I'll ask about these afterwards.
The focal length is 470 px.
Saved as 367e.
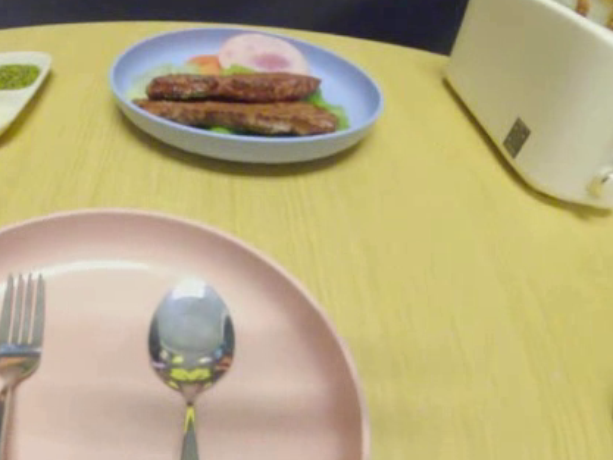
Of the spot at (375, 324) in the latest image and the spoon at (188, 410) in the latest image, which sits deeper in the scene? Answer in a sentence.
Comparing the spot at (375, 324) in the latest image with the spoon at (188, 410) in the latest image, the object at greater depth is the spot at (375, 324) in the latest image.
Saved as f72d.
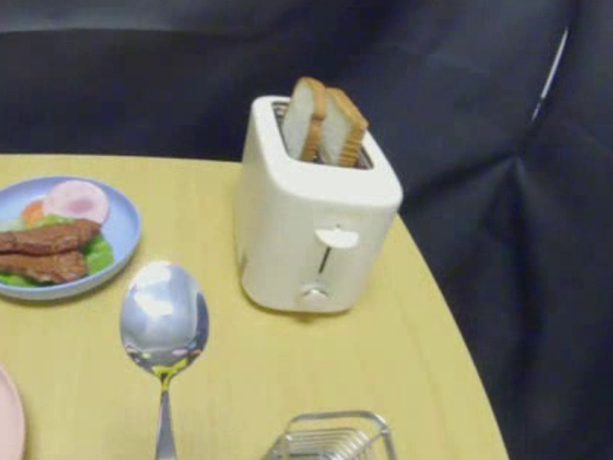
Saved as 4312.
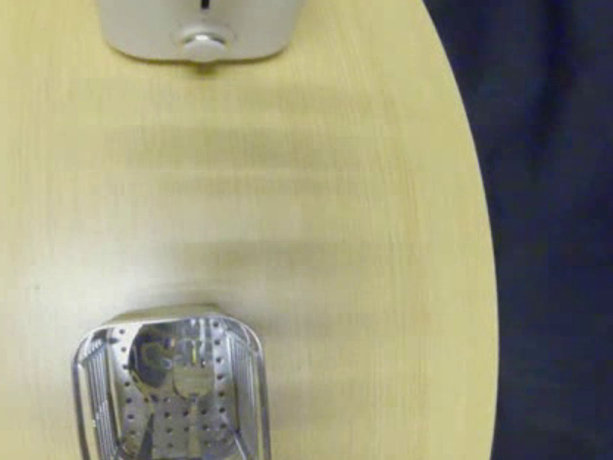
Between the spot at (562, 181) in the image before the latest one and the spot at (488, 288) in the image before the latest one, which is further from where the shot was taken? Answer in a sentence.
Seen from the camera, of the spot at (488, 288) in the image before the latest one and the spot at (562, 181) in the image before the latest one the further one is the spot at (488, 288) in the image before the latest one.
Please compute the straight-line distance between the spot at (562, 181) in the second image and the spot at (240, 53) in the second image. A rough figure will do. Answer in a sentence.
A straight line from the spot at (562, 181) in the second image to the spot at (240, 53) in the second image would be 621 mm long.
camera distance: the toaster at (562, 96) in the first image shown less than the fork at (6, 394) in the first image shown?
no
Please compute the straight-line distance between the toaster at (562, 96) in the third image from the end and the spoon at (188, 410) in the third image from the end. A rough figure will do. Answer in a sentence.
The distance separating the toaster at (562, 96) in the third image from the end and the spoon at (188, 410) in the third image from the end is roughly 344 mm.
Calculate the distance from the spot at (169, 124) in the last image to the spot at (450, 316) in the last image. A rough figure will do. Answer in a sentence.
As the crow flies, the spot at (169, 124) in the last image to the spot at (450, 316) in the last image is 239 mm.
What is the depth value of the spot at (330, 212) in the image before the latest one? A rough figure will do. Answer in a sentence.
The z-distance from the camera to the spot at (330, 212) in the image before the latest one is 403 mm.
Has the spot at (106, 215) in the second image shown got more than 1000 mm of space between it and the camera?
no
